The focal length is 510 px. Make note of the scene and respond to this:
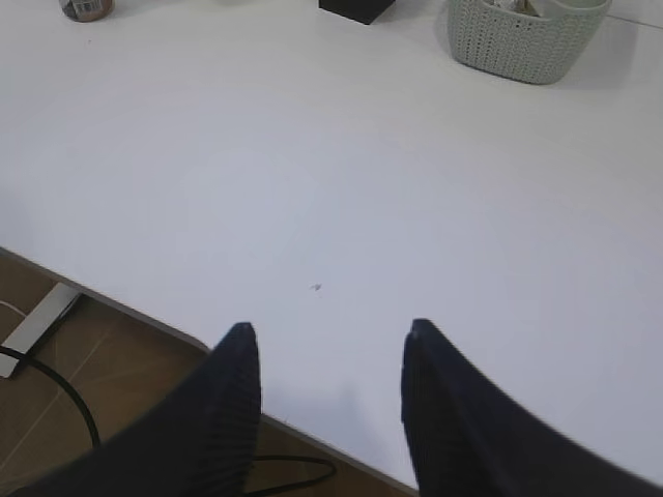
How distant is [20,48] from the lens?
558mm

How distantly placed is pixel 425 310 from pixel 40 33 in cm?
52.6

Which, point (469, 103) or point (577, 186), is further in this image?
point (469, 103)

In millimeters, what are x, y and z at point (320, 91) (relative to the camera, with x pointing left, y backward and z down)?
(13, -518, -140)

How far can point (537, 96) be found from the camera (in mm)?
517

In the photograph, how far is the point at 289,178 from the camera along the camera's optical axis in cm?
44.3

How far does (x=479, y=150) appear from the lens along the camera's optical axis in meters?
0.47

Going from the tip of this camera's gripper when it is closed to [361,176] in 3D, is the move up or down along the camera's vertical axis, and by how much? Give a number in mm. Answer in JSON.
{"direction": "up", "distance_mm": 71}

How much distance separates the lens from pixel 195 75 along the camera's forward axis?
1.741ft

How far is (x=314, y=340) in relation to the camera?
1.150 feet

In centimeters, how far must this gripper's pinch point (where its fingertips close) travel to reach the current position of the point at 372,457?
21.7

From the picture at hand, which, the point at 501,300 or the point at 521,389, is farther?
the point at 501,300

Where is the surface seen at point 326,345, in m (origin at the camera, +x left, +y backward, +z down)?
(0.005, -0.348, 0.080)

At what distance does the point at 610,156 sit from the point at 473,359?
25.0cm

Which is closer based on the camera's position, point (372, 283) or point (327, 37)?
point (372, 283)

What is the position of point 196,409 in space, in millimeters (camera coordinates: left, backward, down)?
(22, -81, 29)

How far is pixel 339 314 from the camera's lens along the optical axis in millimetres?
363

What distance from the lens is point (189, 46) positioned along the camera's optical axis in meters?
0.56

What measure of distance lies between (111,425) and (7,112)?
784mm

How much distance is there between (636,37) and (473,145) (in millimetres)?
281

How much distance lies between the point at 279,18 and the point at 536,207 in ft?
1.22

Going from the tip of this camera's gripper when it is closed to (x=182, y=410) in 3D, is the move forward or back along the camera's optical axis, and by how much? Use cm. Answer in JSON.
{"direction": "back", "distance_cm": 4.1}

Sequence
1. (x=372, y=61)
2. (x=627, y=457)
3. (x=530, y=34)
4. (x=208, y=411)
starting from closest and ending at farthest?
(x=208, y=411) → (x=627, y=457) → (x=530, y=34) → (x=372, y=61)

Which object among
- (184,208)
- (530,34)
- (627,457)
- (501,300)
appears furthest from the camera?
(530,34)

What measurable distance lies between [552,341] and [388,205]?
0.16 meters

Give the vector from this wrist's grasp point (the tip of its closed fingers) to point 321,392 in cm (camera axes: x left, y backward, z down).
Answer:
(0.6, -20.8, 8.1)

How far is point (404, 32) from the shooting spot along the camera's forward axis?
0.59 m
